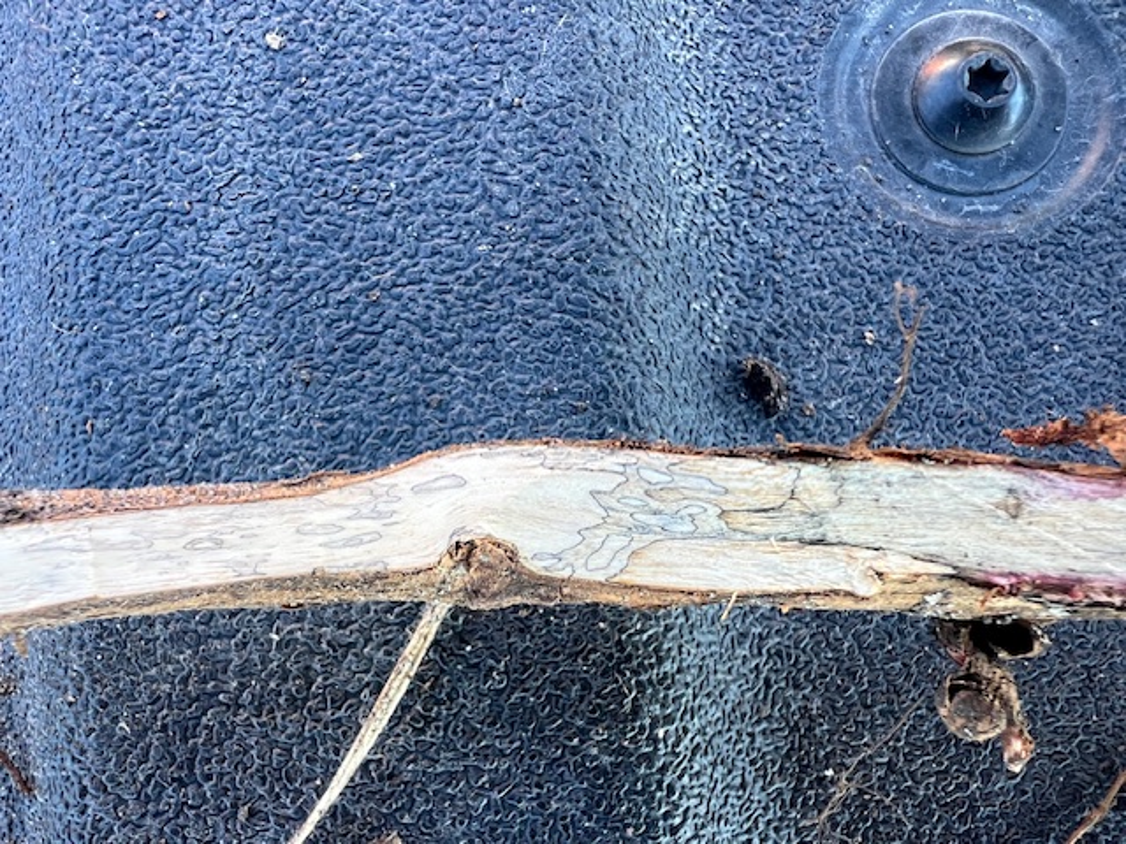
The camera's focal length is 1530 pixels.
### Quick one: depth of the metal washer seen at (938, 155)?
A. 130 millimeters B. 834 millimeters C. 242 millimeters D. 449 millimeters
C

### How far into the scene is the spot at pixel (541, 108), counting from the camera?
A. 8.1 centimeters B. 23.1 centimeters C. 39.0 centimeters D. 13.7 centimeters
B

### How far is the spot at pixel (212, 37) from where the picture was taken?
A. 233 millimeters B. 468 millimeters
A

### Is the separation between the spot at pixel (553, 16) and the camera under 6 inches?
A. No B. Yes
A

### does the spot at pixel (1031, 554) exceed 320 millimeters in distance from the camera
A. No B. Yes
A

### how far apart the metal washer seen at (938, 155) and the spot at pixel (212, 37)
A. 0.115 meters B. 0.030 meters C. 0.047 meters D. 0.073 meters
A

